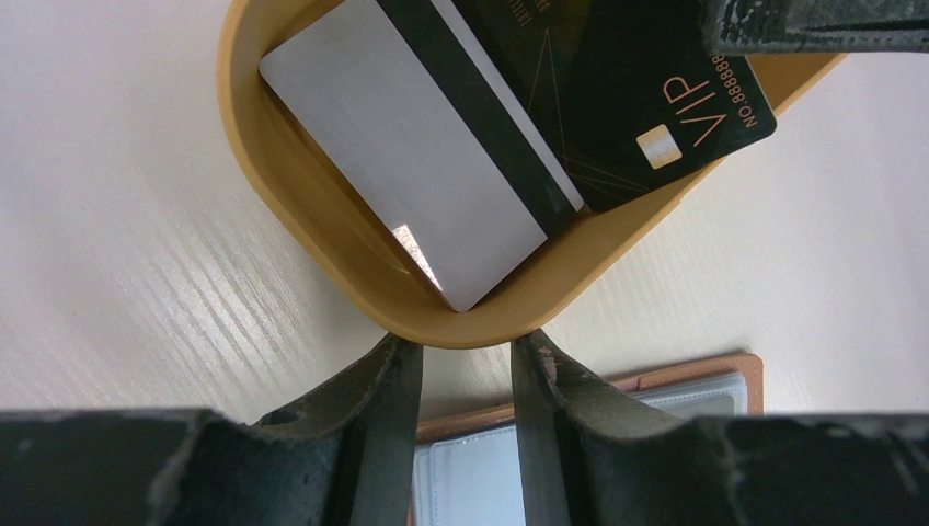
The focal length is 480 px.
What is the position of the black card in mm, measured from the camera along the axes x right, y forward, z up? (47, 128, 43)
